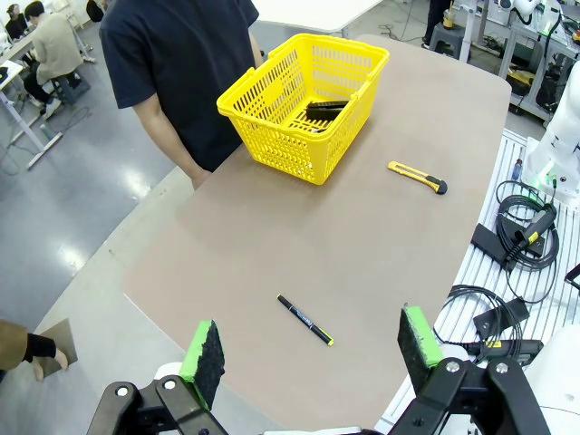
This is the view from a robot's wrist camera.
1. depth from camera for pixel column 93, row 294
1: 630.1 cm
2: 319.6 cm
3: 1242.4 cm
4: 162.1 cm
4
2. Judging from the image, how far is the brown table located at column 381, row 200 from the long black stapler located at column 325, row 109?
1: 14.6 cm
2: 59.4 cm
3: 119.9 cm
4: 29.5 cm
4
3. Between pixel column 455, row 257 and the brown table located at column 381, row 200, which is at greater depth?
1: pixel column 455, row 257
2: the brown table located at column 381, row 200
2
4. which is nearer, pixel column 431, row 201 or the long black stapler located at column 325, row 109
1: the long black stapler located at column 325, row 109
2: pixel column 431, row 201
2
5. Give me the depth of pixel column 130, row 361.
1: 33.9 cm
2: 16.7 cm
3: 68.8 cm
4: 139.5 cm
4
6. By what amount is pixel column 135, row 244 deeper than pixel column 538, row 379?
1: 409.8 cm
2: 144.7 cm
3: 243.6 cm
2
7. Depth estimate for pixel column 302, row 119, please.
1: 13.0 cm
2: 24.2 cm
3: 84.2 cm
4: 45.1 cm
3
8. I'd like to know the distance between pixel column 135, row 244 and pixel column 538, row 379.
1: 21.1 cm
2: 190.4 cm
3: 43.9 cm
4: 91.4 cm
2
